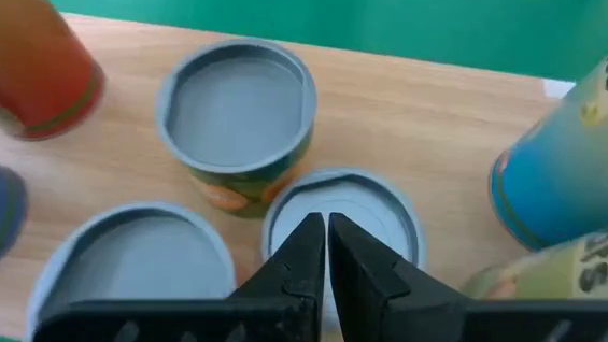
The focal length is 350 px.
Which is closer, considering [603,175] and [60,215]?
[603,175]

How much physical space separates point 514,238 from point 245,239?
130 mm

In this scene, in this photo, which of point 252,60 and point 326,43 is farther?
point 326,43

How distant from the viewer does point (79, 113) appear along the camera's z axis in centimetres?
19.7

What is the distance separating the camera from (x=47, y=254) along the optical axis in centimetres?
16.7

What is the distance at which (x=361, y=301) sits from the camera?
0.233 feet

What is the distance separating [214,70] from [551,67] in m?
0.26

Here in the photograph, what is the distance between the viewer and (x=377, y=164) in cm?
18.8

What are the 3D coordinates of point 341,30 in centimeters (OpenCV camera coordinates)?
(3.1, -11.7, 28.8)

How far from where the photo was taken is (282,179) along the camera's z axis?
0.14m

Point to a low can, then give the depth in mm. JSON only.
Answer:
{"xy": [379, 212], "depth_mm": 142}

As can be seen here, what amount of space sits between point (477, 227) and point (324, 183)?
8.4 centimetres

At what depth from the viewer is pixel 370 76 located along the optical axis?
8.34 inches

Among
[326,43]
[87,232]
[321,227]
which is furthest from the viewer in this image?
[326,43]

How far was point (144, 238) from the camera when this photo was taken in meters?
0.12

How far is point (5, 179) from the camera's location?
17.0 cm

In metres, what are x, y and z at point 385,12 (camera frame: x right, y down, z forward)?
(0.070, -0.136, 0.297)

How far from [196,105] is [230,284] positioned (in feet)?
0.24
